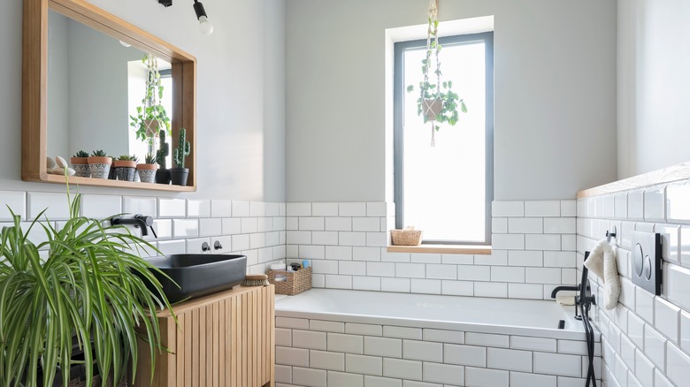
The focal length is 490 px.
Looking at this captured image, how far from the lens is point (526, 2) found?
10.9ft

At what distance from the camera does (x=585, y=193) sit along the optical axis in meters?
2.77

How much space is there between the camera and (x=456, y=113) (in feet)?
11.6

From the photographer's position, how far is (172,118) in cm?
254

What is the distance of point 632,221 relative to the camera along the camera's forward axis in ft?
5.32

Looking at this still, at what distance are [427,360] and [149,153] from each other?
1800 mm

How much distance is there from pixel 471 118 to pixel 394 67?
74cm

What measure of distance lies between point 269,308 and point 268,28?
7.20ft

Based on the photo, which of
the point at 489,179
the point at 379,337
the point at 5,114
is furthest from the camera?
the point at 489,179

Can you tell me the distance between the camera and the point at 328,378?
280 centimetres

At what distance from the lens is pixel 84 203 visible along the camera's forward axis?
6.47 feet

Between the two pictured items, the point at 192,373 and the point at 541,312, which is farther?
the point at 541,312

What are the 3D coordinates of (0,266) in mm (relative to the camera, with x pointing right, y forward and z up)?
(-899, 1269, -190)

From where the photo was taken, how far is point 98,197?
204cm

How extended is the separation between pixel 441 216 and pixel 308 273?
1121 mm

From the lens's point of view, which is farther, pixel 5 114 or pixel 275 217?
pixel 275 217

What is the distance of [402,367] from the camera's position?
2678 mm

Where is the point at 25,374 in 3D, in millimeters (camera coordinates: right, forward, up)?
(-874, 1328, -494)

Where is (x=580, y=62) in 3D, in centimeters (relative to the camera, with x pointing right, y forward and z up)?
(155, 320, 86)

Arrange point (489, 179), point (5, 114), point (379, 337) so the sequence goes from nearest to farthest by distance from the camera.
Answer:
point (5, 114) < point (379, 337) < point (489, 179)

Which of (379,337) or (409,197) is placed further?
(409,197)

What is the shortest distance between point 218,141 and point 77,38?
107cm

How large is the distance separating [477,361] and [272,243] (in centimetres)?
170
